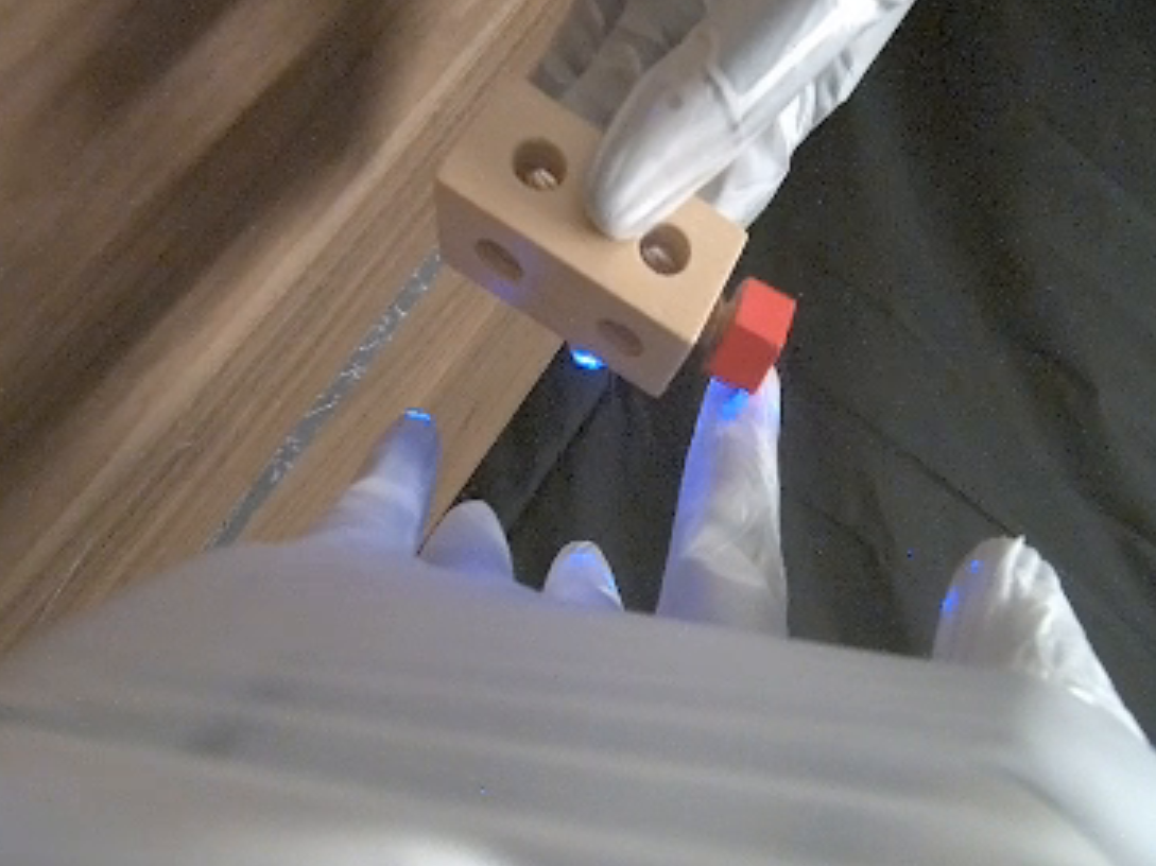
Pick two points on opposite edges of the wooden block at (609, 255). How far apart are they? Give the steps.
Physical span ≈ 4.9 cm
Endpoints: (454, 151), (705, 320)
Span in pixels = √((705 - 454)² + (320 - 151)²) = 303 px
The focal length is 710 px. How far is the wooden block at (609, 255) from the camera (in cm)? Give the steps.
Distance = focal length · physical span / span in pixels = 710 · 4.9 / 303 = 11.5 cm
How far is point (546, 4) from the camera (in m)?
0.317
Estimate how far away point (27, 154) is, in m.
0.160
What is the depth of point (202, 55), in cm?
18.5
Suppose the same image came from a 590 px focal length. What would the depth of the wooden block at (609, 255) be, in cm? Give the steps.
Distance = focal length · physical span / span in pixels = 590 · 4.9 / 303 = 9.5 cm
